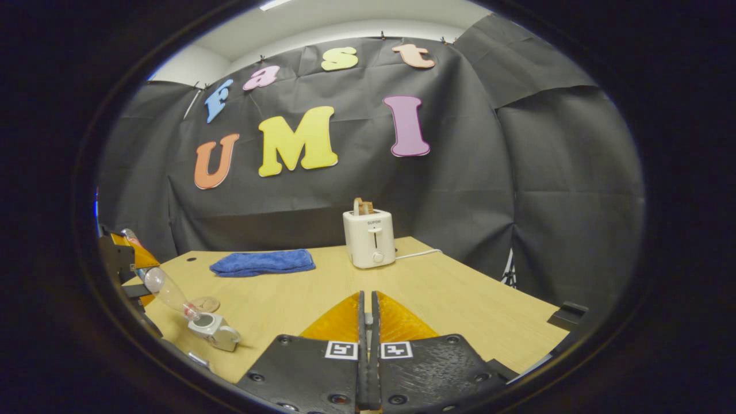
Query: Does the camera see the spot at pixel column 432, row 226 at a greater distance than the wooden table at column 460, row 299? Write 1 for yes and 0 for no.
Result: 1
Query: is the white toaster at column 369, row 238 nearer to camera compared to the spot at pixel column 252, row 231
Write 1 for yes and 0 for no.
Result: 1
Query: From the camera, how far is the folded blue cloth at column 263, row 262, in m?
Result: 0.556m
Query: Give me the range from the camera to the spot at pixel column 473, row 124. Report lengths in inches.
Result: 23.2in
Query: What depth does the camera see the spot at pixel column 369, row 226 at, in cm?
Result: 50.3cm
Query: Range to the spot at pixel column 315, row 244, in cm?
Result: 79.8cm
